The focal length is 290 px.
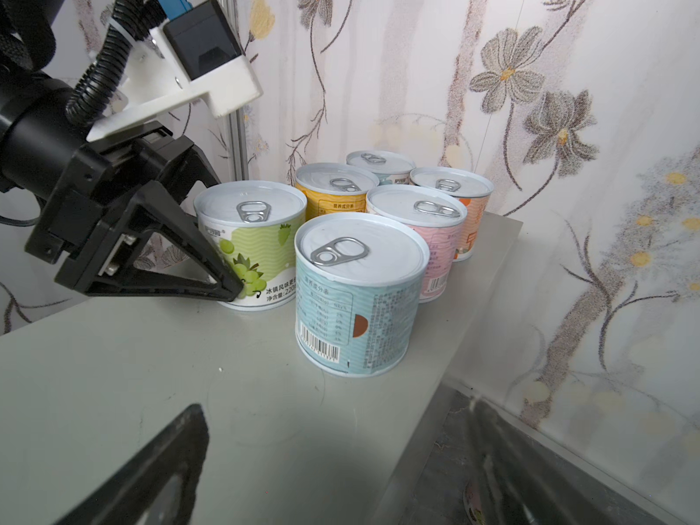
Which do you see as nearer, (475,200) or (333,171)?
(475,200)

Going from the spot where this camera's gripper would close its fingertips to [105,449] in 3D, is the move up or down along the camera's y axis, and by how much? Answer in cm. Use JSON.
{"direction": "down", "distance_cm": 2.8}

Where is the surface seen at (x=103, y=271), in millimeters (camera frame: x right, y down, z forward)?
(-130, 4, 150)

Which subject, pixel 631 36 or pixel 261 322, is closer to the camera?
pixel 261 322

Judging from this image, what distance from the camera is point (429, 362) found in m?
0.18

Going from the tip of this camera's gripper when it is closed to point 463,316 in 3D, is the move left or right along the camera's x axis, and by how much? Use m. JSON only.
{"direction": "right", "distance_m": 0.088}

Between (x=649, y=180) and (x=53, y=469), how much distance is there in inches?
22.81

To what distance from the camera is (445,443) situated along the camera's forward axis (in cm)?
50.9

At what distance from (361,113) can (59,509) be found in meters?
0.60

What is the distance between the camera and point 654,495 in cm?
49.3

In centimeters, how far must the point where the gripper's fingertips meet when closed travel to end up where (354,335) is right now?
6.0

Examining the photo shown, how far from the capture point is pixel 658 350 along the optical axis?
435mm

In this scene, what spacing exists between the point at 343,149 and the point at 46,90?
0.52 meters

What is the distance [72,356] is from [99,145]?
0.359 feet

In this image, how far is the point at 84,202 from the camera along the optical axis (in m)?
0.14

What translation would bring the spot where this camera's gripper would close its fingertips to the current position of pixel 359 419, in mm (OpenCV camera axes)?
(10, 25, 54)

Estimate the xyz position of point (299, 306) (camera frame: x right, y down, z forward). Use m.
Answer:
(-0.029, 0.023, 0.169)

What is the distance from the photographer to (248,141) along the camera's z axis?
2.560ft

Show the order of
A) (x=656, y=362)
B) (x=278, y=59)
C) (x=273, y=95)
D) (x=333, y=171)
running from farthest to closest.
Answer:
(x=273, y=95) → (x=278, y=59) → (x=656, y=362) → (x=333, y=171)

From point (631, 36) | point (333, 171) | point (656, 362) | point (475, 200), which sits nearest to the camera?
point (475, 200)

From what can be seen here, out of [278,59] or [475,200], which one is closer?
[475,200]

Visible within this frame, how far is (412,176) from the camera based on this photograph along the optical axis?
11.17 inches

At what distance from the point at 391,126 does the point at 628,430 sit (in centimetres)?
59.8

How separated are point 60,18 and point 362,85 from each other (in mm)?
519

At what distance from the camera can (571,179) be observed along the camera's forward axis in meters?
0.42

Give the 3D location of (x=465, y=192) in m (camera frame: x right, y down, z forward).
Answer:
(0.098, -0.056, 0.256)

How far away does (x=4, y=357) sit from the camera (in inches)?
6.05
